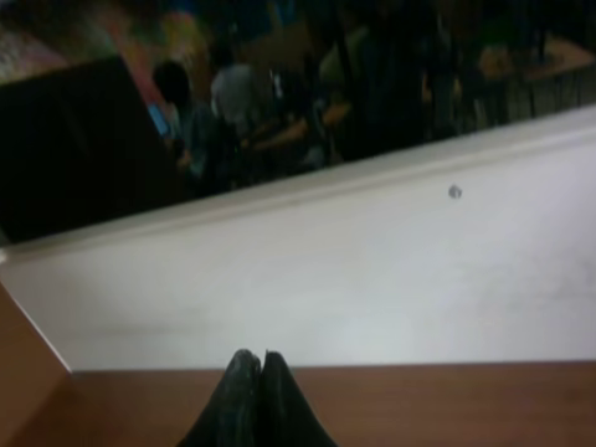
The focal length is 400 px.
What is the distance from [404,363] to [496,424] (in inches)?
7.08

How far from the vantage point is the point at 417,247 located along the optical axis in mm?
653

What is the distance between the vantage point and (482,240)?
0.62 metres

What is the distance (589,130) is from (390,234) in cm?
28.0

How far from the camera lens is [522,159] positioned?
558 millimetres

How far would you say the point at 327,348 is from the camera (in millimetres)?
804

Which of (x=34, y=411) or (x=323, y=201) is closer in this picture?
(x=323, y=201)

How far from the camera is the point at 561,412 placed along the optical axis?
0.62 m

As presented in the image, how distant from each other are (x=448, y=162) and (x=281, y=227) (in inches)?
10.99

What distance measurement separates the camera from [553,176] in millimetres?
558

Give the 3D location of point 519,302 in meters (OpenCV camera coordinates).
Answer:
(0.343, 0.123, 0.658)

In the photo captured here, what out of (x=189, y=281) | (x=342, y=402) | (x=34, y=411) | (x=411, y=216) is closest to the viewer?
(x=411, y=216)

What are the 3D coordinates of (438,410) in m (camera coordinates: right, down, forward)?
(0.226, 0.302, 0.671)

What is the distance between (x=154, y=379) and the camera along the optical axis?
0.94 metres

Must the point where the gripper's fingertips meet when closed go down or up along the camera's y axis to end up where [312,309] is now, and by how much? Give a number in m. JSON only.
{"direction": "down", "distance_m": 0.127}

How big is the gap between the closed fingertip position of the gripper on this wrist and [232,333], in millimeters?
788

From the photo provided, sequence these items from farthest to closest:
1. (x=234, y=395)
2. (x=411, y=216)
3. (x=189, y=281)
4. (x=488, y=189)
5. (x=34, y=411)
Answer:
1. (x=34, y=411)
2. (x=189, y=281)
3. (x=411, y=216)
4. (x=488, y=189)
5. (x=234, y=395)

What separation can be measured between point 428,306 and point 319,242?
212mm

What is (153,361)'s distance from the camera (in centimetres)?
95.9

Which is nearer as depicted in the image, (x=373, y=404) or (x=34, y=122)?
(x=373, y=404)

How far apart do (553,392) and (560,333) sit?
91 millimetres

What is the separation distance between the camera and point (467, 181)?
587 mm

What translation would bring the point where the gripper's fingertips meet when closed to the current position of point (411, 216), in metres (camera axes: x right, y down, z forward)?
(0.179, -0.045, 0.535)

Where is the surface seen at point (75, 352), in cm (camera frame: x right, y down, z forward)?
(-59.5, 34.4, 102.2)

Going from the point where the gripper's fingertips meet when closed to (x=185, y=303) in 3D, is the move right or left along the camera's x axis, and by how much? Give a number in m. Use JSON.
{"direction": "left", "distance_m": 0.230}

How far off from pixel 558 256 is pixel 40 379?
116.7 cm

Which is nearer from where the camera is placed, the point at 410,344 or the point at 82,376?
the point at 410,344
